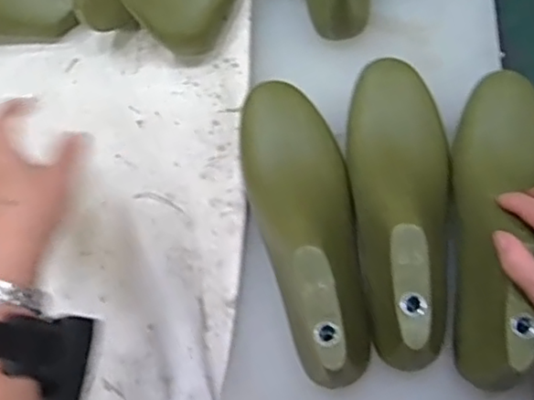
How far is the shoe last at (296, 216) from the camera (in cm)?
49.3
